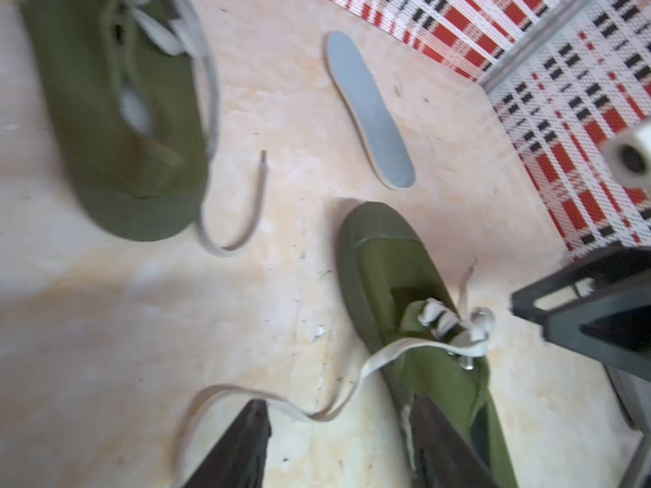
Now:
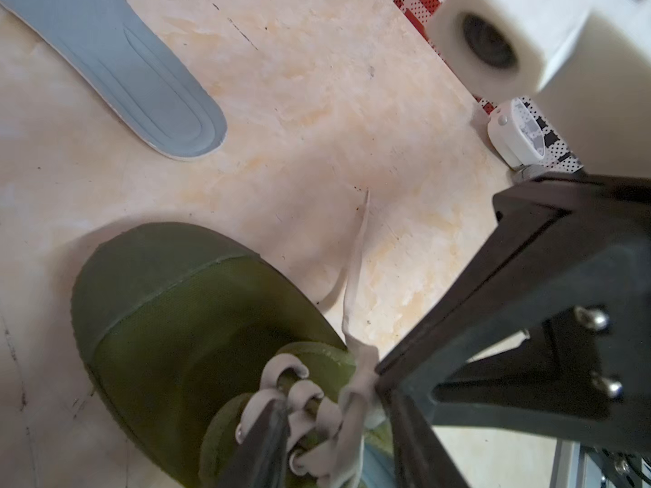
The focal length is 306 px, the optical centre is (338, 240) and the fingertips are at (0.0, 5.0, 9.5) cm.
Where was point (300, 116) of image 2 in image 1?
[448, 195]
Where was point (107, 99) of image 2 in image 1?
[364, 138]
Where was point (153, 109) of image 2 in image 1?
[380, 153]
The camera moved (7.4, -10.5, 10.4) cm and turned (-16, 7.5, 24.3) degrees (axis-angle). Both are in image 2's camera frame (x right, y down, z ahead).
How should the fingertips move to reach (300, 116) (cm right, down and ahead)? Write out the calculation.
Same point in image 1: (448, 195)
Lens distortion: small
Corrected for the turn = (448, 195) rotated by (16, -7.5, -24.3) degrees = (366, 70)
Disparity in x = 366 - 300 = 66 px
Pixels from centre = 366 - 338 = 28 px
Depth = (focal length * move right - pixels from centre * move ahead) / disparity = (306 * 7.4 - 28 * 10.4) / 66 = (2264.4 - 291.2) / 66 = 1973.2 / 66 = 29.9 cm
Right of the camera ≈ -3.7 cm
Down from the camera ≈ -11.3 cm
From the fingertips = (right, down, depth) - fingertips = (-3.7, -11.3, 29.9) - (0.0, 5.0, 9.5) = (-3.7, -16.3, 20.4) cm
Between the fingers? no
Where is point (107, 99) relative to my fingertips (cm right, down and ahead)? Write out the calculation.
Same point in image 1: (364, 138)
Lens distortion: small
Corrected for the turn = (364, 138) rotated by (16, -7.5, -24.3) degrees = (254, 39)
Disparity in x = 254 - 107 = 147 px
Pixels from centre = 254 - 338 = -84 px
Depth = (focal length * move right - pixels from centre * move ahead) / disparity = (306 * 7.4 - (-84) * 10.4) / 147 = (2264.4 - (-873.6)) / 147 = 3138 / 147 = 21.3 cm
Right of the camera ≈ -16.1 cm
Down from the camera ≈ -9.2 cm
From the fingertips = (right, down, depth) - fingertips = (-16.1, -9.2, 21.3) - (0.0, 5.0, 9.5) = (-16.1, -14.2, 11.8) cm
Between the fingers? no
